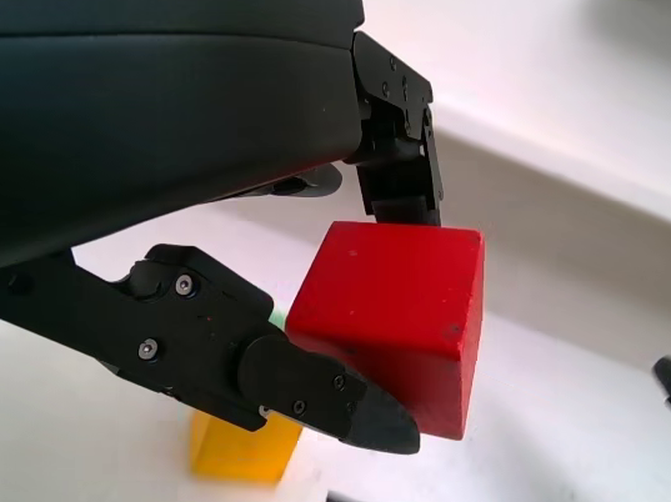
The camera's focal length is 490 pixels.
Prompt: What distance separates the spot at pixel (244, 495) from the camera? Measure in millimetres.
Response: 235 millimetres

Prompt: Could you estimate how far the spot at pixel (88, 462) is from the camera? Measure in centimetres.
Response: 22.0 centimetres

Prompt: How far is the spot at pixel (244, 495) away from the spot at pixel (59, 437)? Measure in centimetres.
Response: 9.3 centimetres

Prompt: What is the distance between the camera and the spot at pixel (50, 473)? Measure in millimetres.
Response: 208 millimetres

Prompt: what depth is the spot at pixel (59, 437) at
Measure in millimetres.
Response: 227 millimetres

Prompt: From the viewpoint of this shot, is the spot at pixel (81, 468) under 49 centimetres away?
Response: yes

